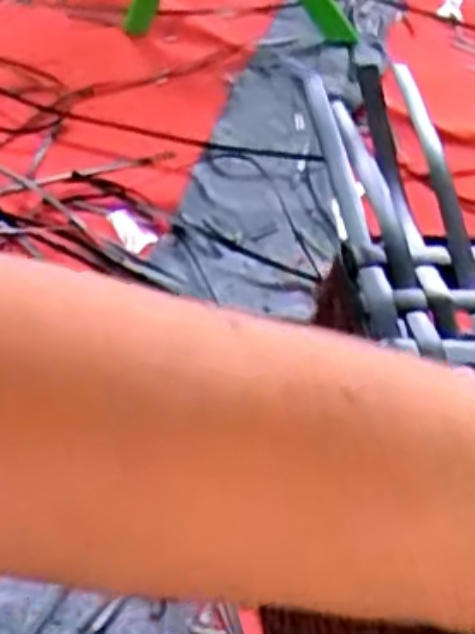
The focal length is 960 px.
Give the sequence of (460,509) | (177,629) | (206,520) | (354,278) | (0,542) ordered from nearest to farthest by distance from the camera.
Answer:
1. (460,509)
2. (206,520)
3. (0,542)
4. (354,278)
5. (177,629)

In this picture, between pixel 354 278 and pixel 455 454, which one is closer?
pixel 455 454

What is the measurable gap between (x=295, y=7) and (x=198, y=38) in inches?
7.30

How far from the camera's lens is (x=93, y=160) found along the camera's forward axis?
3.986 ft

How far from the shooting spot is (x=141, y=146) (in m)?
1.207

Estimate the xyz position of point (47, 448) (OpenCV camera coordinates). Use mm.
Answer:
(-44, 30, 228)

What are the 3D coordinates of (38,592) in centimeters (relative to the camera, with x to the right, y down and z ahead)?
(-16.7, 22.9, 83.0)

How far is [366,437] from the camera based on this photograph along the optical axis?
0.200 m

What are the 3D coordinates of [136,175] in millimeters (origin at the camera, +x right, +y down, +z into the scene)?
(-130, -181, 1222)

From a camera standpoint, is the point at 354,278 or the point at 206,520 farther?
the point at 354,278

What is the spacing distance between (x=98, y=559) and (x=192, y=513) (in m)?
0.036

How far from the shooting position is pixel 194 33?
1396 millimetres

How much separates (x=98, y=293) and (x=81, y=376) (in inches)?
0.95

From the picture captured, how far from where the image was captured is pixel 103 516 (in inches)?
9.07

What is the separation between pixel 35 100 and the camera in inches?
49.93

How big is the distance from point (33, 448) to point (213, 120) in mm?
1161

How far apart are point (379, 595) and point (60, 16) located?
1345 millimetres

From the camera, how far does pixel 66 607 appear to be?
82.7 cm

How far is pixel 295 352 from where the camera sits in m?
0.216

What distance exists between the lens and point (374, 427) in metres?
0.201

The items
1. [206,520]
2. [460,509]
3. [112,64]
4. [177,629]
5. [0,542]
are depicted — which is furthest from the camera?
[112,64]

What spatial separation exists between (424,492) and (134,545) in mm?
73

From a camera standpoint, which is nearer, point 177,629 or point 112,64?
point 177,629
